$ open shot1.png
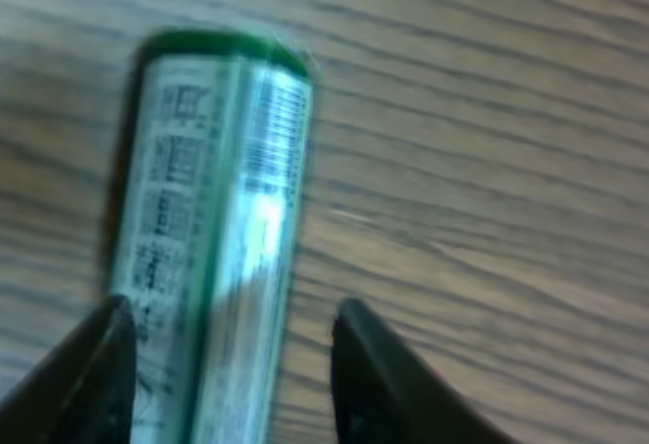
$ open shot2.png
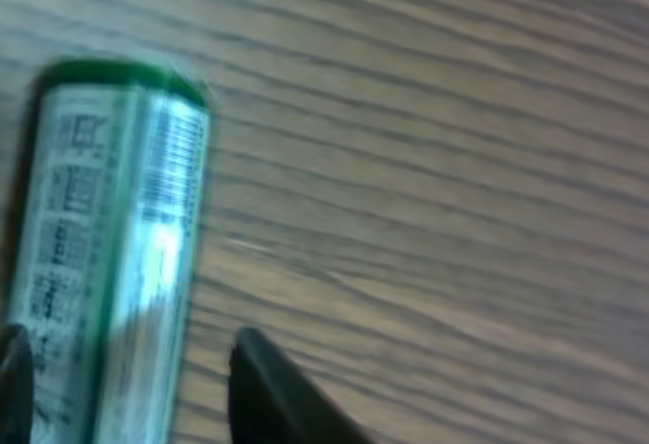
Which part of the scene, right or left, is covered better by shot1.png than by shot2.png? left
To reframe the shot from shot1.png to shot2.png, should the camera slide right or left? right
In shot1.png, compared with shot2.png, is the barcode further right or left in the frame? right
